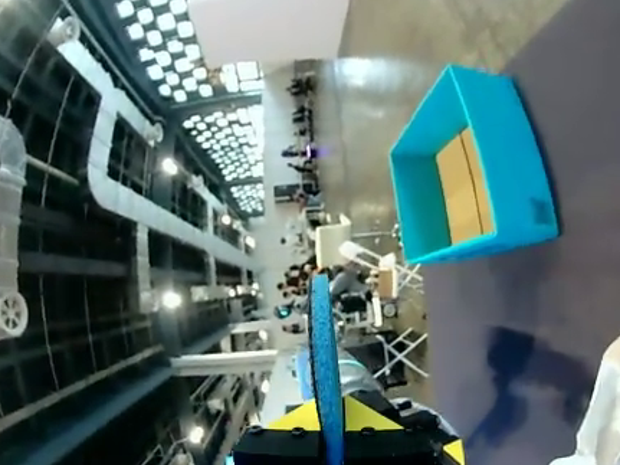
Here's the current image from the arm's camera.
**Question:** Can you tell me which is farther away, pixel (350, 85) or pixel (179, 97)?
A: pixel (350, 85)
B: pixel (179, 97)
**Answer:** B

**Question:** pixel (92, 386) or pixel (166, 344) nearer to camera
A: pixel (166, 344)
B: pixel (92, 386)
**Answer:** B

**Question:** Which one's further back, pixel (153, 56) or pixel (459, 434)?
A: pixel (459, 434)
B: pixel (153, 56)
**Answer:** B

